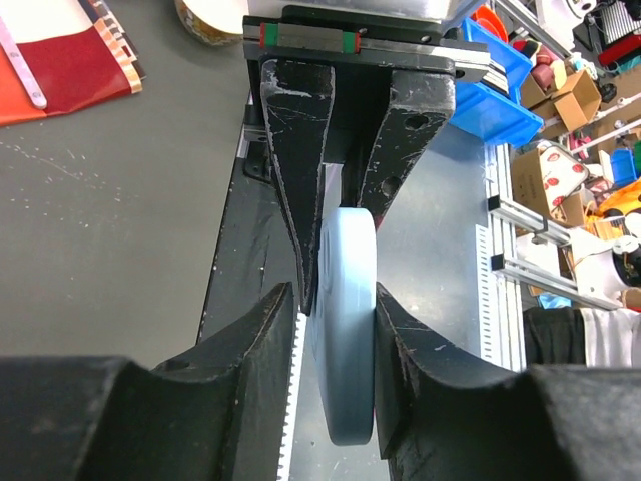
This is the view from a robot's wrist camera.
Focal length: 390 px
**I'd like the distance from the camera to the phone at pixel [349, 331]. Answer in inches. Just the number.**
4.5

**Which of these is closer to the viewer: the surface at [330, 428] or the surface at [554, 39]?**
surface at [330, 428]

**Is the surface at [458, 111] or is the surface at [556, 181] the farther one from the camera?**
surface at [556, 181]

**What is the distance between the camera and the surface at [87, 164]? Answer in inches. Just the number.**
16.2

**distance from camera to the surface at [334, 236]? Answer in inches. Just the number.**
4.7

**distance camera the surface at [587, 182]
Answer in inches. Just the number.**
100.0

